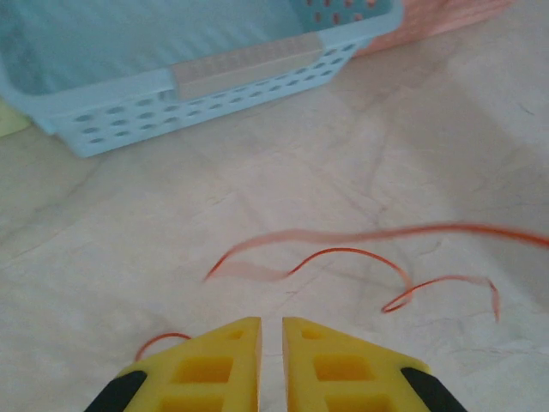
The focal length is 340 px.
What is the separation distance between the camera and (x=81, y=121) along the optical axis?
0.162 meters

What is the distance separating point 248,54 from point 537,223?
0.298m

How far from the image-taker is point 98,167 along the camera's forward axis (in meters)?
0.211

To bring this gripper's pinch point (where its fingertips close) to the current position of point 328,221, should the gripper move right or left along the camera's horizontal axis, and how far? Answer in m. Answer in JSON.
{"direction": "right", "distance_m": 0.042}

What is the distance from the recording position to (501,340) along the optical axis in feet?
0.859

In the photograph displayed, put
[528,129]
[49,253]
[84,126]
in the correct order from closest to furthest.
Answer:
[84,126]
[49,253]
[528,129]

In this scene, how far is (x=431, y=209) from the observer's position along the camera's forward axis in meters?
0.271

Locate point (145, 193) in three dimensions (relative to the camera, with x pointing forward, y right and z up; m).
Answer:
(0.215, -0.079, 0.009)

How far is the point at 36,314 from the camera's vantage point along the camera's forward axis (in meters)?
0.186

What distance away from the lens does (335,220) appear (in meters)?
0.246

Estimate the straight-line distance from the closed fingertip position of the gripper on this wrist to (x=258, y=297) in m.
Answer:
0.130

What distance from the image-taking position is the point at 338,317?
23.1 centimetres

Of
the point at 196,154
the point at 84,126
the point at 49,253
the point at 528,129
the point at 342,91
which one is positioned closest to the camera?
the point at 84,126

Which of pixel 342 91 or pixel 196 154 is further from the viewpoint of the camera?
pixel 342 91

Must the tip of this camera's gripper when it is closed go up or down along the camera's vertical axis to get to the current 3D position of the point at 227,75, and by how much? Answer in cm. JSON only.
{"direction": "up", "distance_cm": 9.6}

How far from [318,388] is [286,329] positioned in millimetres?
25

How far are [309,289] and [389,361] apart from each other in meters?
0.167

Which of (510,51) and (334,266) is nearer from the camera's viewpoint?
(334,266)

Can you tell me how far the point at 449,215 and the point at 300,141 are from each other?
13.8cm

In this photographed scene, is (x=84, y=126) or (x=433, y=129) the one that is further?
(x=433, y=129)

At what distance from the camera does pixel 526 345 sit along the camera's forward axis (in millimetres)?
267

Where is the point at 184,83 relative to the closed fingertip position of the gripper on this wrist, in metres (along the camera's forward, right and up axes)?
(0.055, -0.038, 0.089)

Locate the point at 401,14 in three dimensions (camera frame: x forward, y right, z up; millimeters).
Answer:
(193, 76, 111)

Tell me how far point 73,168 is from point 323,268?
17.5cm

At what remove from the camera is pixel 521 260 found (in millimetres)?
284

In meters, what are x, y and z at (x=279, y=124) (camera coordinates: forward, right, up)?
(0.251, 0.007, 0.061)

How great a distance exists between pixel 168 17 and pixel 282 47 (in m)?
0.126
